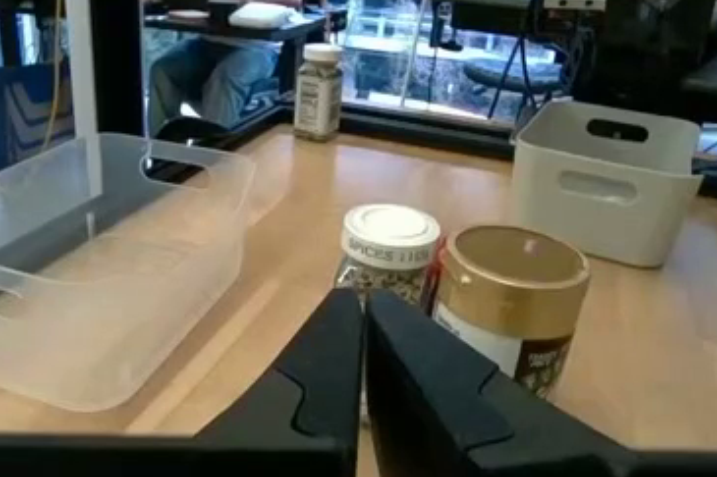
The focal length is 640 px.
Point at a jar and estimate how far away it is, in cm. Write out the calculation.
Pixel: (321, 75)
Endpoints: (315, 138), (322, 44)
Size in pixels = √((322 − 315)² + (138 − 44)²) = 94 px
Actual size ≈ 10.7 cm
Distance = focal length × actual size ÷ size in pixels = 640 × 10.7 ÷ 94 = 72.9 cm
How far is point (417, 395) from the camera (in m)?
0.07
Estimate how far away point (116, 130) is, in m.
1.53
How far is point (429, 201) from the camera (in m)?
0.60
